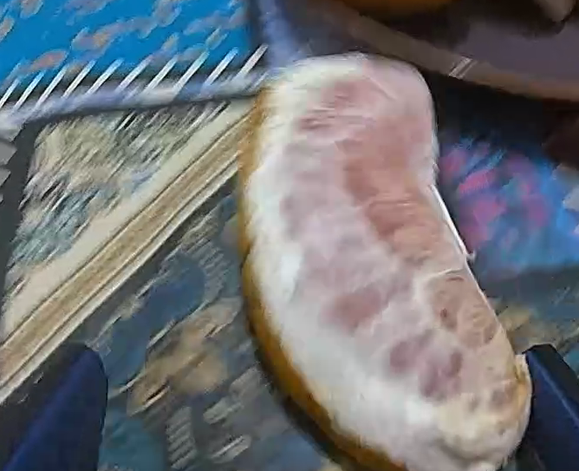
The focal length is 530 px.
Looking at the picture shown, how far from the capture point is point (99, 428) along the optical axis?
4.21 inches

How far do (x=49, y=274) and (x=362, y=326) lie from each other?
84 mm

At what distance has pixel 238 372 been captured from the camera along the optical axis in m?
0.118

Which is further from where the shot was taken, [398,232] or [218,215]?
[218,215]

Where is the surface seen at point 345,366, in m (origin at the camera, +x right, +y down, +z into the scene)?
(0.010, 0.025, 0.099)

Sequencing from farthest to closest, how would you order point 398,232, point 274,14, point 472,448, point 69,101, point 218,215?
point 274,14 > point 69,101 > point 218,215 > point 398,232 > point 472,448

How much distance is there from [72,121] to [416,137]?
10.9cm

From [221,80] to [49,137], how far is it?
6.0cm

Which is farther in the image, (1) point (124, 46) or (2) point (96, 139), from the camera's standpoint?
(1) point (124, 46)

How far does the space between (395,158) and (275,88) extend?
0.037 meters

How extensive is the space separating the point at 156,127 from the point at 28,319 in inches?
2.75

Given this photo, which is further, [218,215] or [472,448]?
[218,215]

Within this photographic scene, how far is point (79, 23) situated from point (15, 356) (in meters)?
0.133

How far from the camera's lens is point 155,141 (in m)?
0.155

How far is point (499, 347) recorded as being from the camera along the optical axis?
0.324 feet

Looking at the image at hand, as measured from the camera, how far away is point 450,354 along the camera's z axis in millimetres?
96

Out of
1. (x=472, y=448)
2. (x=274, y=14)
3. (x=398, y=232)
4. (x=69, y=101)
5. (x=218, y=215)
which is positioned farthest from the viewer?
(x=274, y=14)

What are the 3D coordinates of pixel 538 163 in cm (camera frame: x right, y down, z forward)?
(7.5, -2.1, 14.8)

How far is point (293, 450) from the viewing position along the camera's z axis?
0.355 ft

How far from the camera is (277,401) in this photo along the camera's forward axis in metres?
0.114

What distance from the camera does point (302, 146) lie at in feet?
0.398

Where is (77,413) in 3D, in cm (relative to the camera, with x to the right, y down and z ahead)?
(-4.2, 3.5, 9.5)

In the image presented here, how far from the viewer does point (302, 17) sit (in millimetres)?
187
